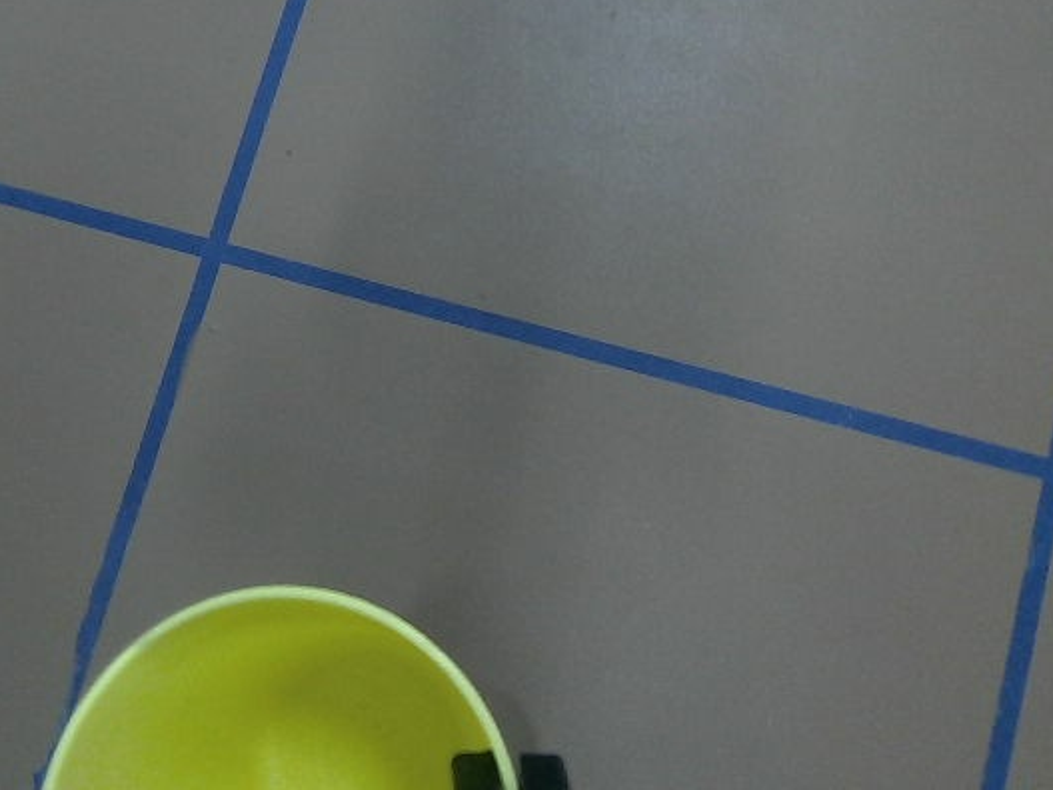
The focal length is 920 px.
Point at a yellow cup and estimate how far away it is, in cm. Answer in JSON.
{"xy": [266, 689], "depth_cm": 19.9}
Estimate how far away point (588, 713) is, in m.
0.413
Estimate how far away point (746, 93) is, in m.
0.448
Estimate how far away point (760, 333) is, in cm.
43.1
